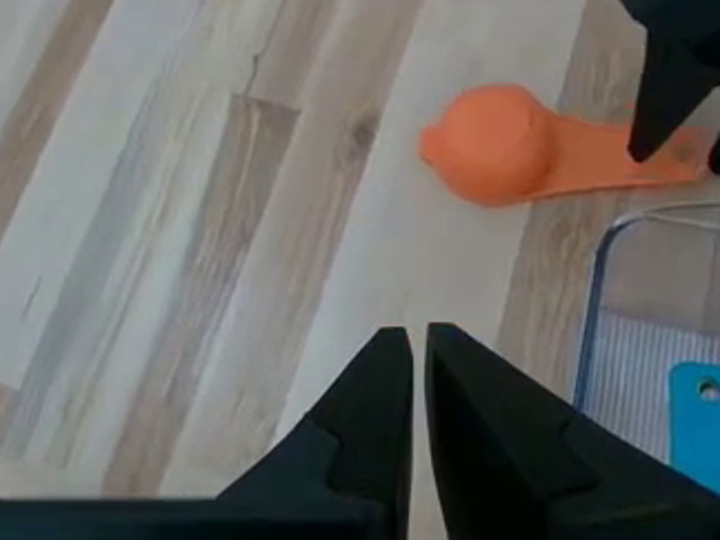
[request] Estimate depth: the surface at (336,318). In centimeters, please.
[reply] about 36.0 cm
[request] How far back from the lens is the surface at (354,347) (centimeters)?
[reply] about 35.7 cm
[request] What's the range from the camera to the surface at (572,416) (centimeters)?
[reply] about 7.5 cm
[request] what depth is the surface at (236,423) at
In centimeters, please.
[reply] about 35.2 cm
[request] How far off is the surface at (78,203) from whoever took this picture (centimeters)?
[reply] about 38.5 cm
[request] The surface at (336,214) is how far from the surface at (336,318) (centimeters)?
[reply] about 5.5 cm
